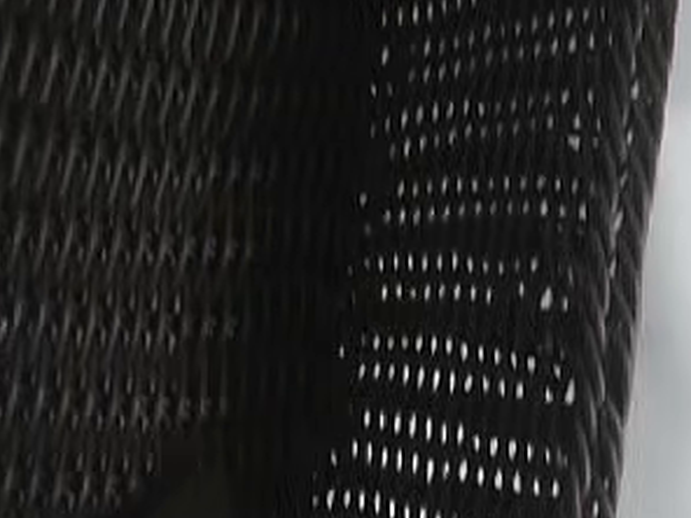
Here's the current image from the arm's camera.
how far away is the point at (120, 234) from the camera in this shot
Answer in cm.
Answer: 32.4 cm
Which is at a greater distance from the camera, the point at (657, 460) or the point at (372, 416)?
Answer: the point at (657, 460)
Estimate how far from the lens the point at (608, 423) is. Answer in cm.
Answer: 26.7 cm
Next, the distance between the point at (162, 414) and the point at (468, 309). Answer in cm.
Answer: 8.7 cm
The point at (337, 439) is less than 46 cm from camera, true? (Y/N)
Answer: Y
